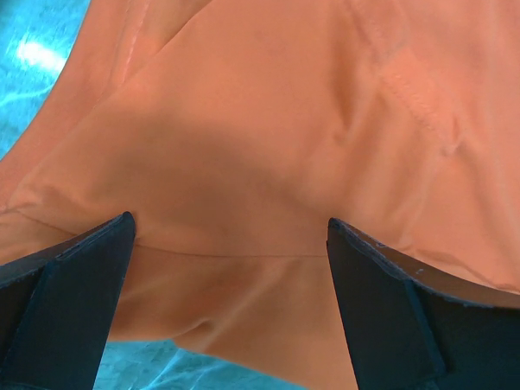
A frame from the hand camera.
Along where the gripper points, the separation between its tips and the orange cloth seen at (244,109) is 0.055 m.
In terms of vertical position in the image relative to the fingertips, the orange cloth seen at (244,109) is further up.
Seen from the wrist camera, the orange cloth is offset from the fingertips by 0.006 m to the right.
